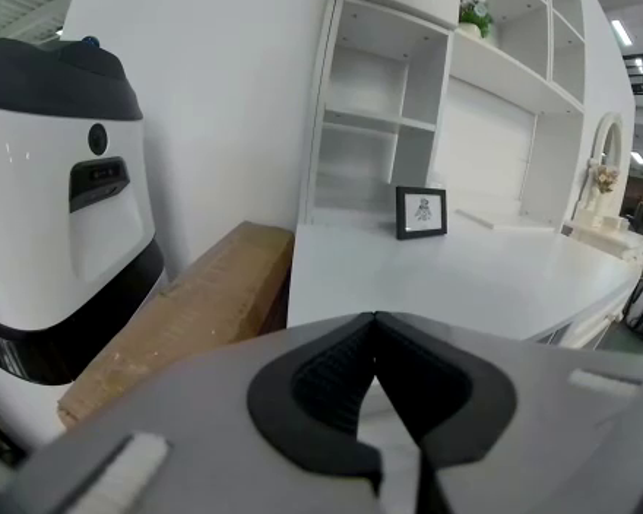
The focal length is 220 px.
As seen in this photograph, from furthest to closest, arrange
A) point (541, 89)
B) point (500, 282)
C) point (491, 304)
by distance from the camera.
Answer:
point (541, 89), point (500, 282), point (491, 304)

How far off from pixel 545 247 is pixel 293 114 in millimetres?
843

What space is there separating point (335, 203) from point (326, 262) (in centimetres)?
32.1

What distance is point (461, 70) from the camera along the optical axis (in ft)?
1.446

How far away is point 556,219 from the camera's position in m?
0.578

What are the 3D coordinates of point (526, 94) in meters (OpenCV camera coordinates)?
(0.701, -0.548, 0.413)

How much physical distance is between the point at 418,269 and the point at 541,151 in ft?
3.082

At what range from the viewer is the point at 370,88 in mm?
536

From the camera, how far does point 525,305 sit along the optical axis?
23.1cm

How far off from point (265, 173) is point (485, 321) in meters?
0.659

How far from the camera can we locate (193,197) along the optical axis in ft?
2.238

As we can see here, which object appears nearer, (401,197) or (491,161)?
(401,197)

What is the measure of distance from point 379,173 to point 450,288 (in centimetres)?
50.5

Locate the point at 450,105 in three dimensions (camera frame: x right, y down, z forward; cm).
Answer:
(43.5, -52.0, 55.6)

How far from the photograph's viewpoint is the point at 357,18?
12.05 inches

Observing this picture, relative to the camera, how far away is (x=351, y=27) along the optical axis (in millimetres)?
347

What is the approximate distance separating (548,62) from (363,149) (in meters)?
0.697

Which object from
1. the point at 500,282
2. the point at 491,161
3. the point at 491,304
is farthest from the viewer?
the point at 491,161

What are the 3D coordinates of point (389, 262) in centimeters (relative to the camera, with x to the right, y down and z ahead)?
(10.9, 1.1, 35.0)

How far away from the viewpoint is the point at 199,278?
0.404 metres

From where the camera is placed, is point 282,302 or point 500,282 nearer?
point 500,282

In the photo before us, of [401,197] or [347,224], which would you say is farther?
[347,224]

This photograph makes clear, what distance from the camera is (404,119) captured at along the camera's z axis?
378 mm
